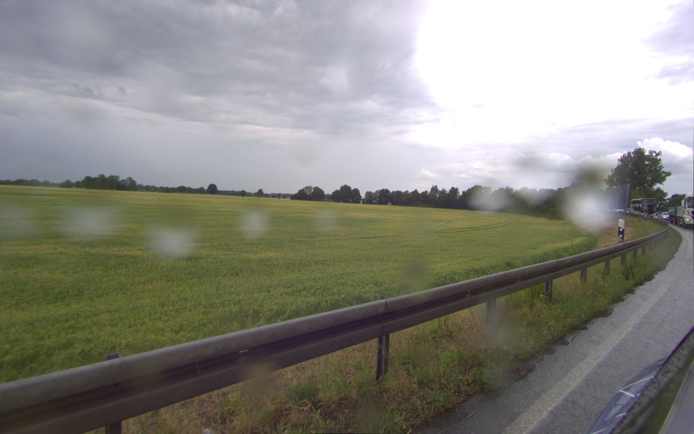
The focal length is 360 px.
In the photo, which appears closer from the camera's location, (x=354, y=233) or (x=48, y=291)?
(x=48, y=291)

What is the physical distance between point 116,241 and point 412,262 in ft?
47.8

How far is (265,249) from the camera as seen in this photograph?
60.7 ft

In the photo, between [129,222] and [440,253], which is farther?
[129,222]

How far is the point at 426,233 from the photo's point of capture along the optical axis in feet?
111

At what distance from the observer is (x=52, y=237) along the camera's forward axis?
64.2ft

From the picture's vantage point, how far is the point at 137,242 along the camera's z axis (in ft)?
60.6

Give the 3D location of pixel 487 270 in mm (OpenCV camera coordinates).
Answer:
(5526, 2111, 13682)

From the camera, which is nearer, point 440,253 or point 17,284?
point 17,284

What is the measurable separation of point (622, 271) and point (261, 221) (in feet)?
114

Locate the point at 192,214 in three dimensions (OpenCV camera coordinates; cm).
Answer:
(-1886, 21, 4505)

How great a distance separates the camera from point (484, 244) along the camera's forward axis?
89.0 ft

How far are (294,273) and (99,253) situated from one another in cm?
842

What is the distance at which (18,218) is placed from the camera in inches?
1115

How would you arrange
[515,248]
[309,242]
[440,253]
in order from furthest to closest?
1. [515,248]
2. [309,242]
3. [440,253]

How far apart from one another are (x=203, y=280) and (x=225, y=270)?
1.41 meters

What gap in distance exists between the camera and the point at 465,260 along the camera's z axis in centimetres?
1708

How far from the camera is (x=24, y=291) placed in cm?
885

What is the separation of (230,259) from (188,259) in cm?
158

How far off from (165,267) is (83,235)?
40.7 feet

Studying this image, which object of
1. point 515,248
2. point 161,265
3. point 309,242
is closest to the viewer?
point 161,265

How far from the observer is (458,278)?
36.6 ft

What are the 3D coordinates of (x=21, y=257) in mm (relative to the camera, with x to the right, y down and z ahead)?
(-11457, 1536, 12796)
